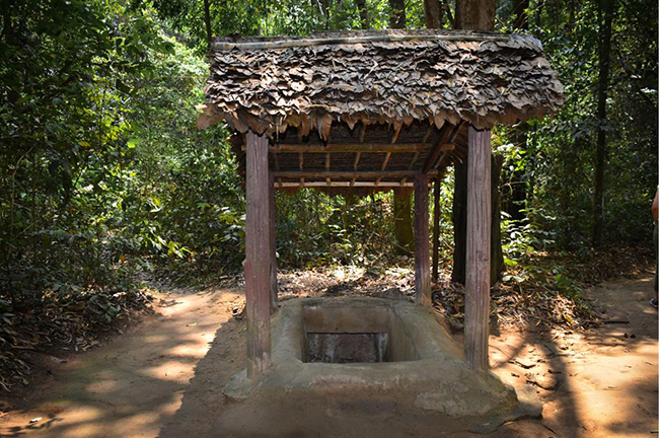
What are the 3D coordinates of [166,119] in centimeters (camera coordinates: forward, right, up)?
(1539, -532, 327)

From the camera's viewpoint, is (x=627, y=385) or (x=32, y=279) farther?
(x=32, y=279)

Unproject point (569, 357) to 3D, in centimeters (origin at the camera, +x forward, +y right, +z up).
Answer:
(546, 278, -160)

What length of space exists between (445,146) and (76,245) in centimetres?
535

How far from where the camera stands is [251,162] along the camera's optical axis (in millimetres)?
4234

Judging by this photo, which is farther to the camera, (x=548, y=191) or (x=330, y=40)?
(x=548, y=191)

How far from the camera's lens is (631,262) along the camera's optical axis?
9562 millimetres

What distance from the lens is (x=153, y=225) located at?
8172 mm

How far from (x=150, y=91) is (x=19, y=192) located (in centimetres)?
917

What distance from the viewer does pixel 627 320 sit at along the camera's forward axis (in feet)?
21.5

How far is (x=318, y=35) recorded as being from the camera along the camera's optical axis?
4.43m

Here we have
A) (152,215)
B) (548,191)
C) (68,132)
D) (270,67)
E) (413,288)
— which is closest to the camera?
(270,67)

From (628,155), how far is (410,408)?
9.97 meters

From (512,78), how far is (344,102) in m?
1.47

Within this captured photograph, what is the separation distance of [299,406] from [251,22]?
33.3 feet

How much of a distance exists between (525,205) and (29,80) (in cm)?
1025

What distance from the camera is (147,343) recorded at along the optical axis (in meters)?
6.27

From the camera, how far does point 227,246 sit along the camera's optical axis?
10000 millimetres

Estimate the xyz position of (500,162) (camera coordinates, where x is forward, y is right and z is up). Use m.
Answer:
(7.41, 2.69, 0.89)

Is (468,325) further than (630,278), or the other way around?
(630,278)

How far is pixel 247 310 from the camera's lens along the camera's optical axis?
14.1 ft

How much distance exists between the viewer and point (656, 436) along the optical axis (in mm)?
3568

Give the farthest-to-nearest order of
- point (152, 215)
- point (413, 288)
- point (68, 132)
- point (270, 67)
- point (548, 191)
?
point (548, 191), point (152, 215), point (413, 288), point (68, 132), point (270, 67)
